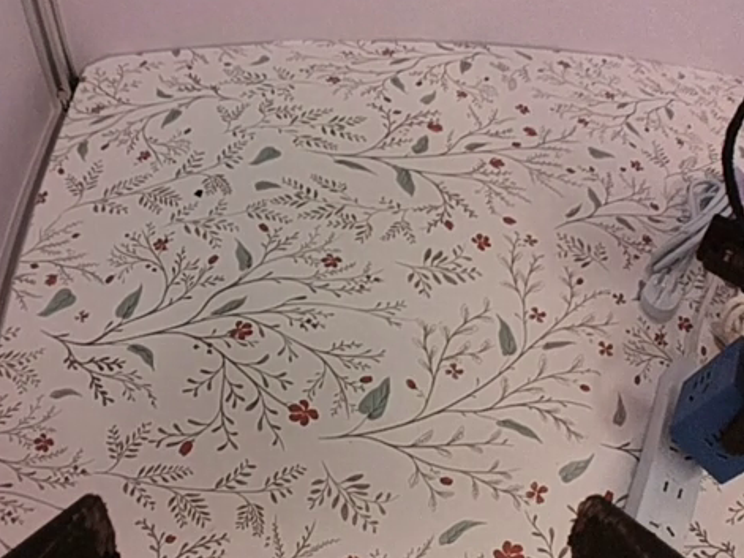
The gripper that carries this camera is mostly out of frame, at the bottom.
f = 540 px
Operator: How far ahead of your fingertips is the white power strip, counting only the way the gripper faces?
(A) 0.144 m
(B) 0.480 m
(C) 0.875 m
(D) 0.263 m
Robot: A
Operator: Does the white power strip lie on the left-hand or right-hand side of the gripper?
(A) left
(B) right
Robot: B
